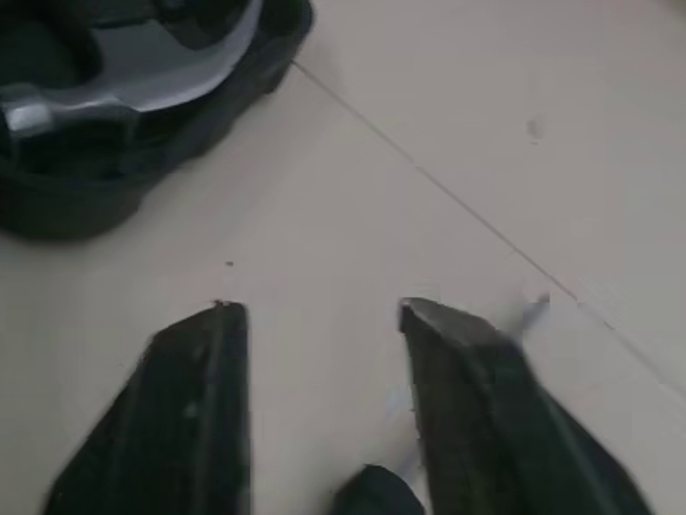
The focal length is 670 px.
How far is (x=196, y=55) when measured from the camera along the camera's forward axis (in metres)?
0.21

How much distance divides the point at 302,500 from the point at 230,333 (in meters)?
0.11

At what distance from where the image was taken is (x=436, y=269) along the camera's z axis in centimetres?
24.1

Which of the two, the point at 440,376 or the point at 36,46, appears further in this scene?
the point at 36,46

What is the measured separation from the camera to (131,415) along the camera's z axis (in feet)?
0.21

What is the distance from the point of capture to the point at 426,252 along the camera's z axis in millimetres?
243

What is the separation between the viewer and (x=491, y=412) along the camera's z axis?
68 millimetres

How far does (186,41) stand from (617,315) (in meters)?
0.19

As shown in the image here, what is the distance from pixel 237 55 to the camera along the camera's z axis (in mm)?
221

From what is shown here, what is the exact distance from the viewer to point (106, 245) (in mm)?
191

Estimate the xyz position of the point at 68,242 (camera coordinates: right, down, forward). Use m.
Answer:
(-0.079, -0.004, 0.186)

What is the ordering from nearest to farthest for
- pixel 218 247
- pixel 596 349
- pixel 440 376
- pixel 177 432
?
pixel 177 432 → pixel 440 376 → pixel 218 247 → pixel 596 349

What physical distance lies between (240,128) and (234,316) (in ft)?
0.55

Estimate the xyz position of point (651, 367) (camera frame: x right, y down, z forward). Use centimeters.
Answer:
(11.2, 4.1, 25.6)

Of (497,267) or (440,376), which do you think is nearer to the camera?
(440,376)

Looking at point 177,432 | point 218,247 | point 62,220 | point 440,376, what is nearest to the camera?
point 177,432

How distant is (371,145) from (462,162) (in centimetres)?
4.1

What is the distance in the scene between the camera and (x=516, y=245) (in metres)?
0.26

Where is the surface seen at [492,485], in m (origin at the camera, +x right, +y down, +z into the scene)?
(0.014, 0.022, 0.067)

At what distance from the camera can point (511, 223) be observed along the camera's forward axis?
0.27 metres

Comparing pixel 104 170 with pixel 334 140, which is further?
pixel 334 140

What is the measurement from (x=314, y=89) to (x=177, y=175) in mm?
79

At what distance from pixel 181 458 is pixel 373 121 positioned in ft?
0.74
